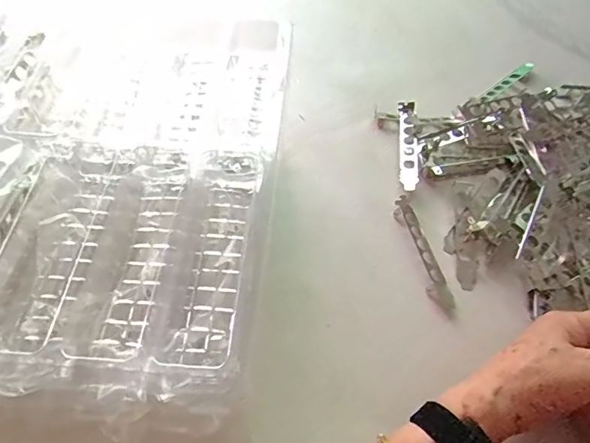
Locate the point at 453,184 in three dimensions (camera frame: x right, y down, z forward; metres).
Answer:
(0.168, -0.039, 0.506)

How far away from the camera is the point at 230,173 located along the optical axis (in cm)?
38.2

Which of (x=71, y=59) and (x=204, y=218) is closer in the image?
(x=204, y=218)

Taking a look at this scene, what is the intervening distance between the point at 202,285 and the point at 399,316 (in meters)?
0.192

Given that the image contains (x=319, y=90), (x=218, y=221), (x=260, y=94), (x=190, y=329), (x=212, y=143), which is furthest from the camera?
(x=319, y=90)

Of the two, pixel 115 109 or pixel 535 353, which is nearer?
pixel 535 353

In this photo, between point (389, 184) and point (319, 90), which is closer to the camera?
point (389, 184)

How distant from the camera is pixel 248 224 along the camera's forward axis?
1.175ft

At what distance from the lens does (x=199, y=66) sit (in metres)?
0.455

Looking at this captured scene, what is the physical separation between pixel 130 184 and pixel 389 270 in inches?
9.66

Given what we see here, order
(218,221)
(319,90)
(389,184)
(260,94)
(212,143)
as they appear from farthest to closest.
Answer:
(319,90)
(389,184)
(260,94)
(212,143)
(218,221)

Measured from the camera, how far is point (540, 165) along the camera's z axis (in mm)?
506

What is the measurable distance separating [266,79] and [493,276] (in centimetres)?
28.0

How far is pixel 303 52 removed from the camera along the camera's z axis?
0.620m

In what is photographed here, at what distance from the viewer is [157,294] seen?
323mm

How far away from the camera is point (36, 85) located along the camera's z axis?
16.88 inches

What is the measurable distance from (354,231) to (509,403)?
0.212 meters

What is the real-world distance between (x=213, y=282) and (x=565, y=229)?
1.128ft

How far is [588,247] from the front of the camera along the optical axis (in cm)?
45.3

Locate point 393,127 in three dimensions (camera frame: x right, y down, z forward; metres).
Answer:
(0.113, -0.108, 0.550)

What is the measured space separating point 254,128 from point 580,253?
324 millimetres

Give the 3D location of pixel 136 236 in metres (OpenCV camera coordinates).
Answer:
(-0.115, 0.011, 0.349)

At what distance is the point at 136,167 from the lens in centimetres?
38.4
